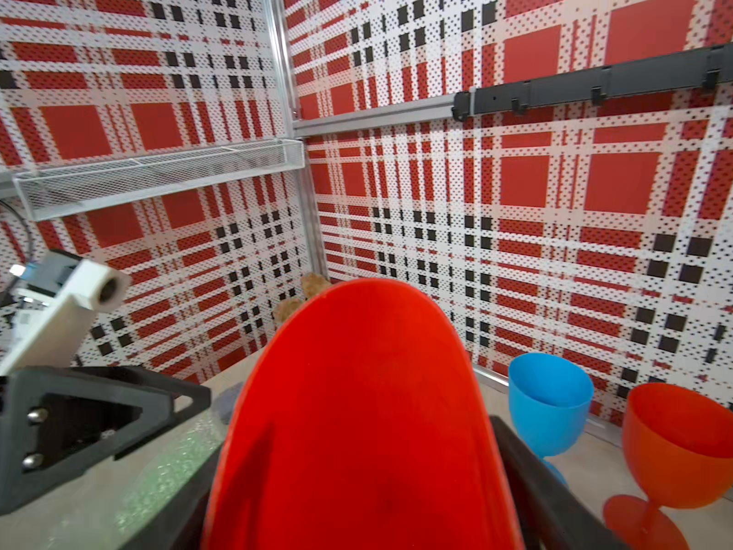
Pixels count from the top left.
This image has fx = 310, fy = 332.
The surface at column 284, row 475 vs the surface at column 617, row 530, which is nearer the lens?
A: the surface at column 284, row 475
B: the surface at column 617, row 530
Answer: A
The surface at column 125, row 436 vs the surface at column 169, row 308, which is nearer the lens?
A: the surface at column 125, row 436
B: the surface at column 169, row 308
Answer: A
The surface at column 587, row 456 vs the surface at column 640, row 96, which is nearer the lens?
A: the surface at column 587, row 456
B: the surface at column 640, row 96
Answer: B
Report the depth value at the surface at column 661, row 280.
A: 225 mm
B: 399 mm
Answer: B
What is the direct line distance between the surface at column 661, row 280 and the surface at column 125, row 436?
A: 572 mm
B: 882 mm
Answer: A
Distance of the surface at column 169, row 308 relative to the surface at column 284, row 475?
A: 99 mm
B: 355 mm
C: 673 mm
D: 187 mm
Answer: C
